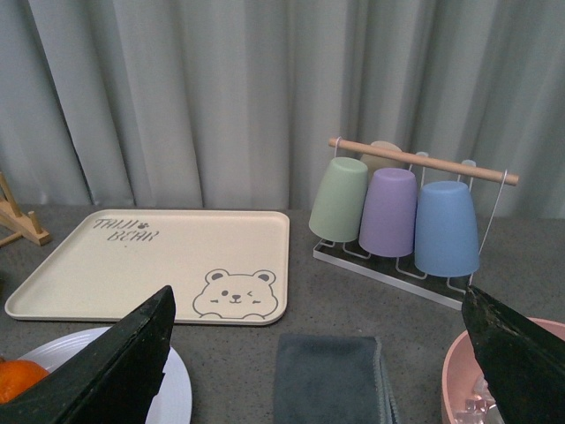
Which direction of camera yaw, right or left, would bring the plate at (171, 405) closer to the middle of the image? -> left
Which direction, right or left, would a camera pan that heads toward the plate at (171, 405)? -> left
